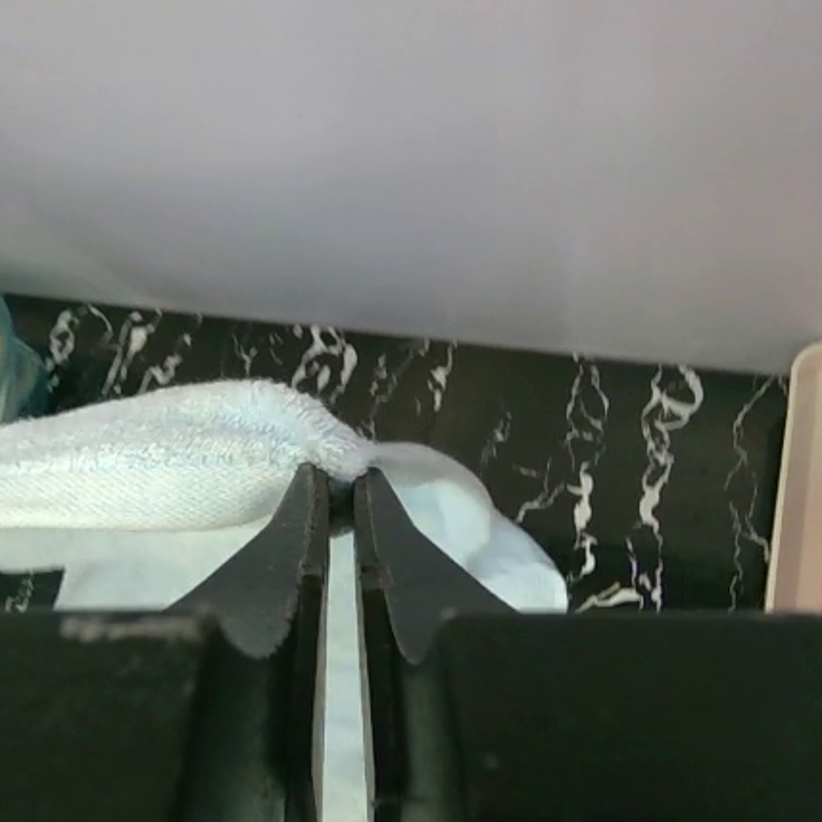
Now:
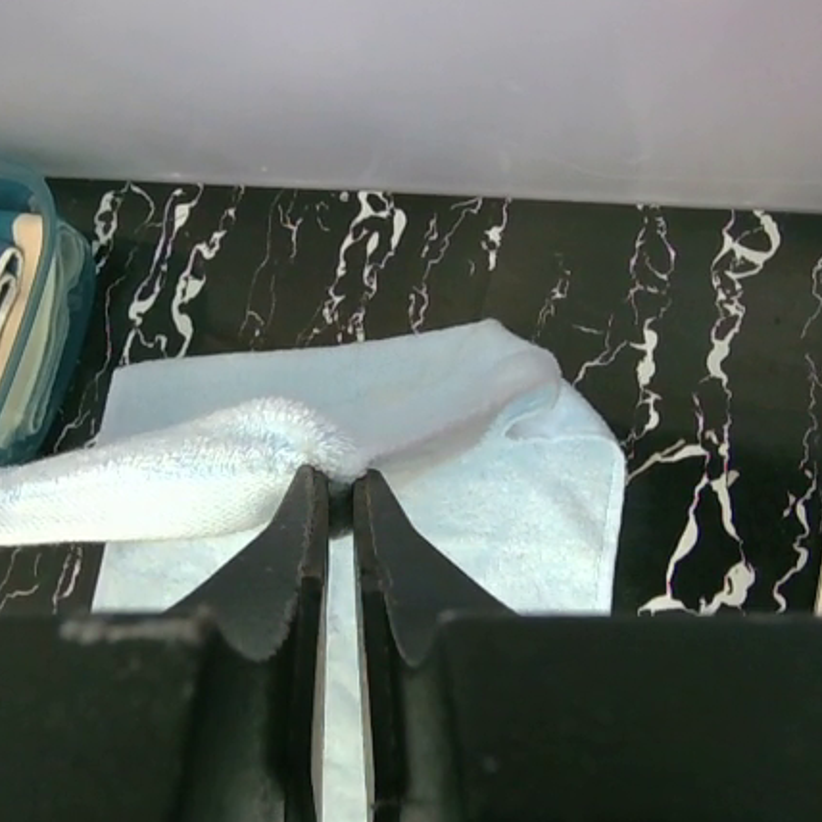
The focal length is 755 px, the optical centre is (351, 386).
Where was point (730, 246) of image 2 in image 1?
[658, 398]
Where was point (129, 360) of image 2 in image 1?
hidden
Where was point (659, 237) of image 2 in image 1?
[593, 386]
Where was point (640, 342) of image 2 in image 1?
[577, 486]
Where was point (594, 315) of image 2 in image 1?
[533, 458]
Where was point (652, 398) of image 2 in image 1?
[588, 542]
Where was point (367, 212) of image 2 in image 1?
[319, 347]
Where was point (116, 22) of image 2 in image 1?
[89, 169]
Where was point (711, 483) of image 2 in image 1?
hidden
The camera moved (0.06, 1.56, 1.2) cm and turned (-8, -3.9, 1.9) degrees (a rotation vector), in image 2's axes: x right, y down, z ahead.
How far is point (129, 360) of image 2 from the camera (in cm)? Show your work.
Same point in image 1: hidden, so can't triangulate
Estimated depth ≈ 54.4 cm
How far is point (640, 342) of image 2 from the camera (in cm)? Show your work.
Same point in image 1: (577, 486)
Lens distortion: small
Corrected for the turn = (577, 486) rotated by (8, 3.9, -1.9) degrees = (634, 373)
Parallax in y = 373 - 342 = 31 px
Pixels from centre = 373 - 386 = -13 px
Depth = (focal length * move down - pixels from centre * move ahead) / parallax = (755 * 1.56 - (-13) * 1.2) / 31 = (1177.8 - (-15.6)) / 31 = 1193.4 / 31 = 38.5 cm
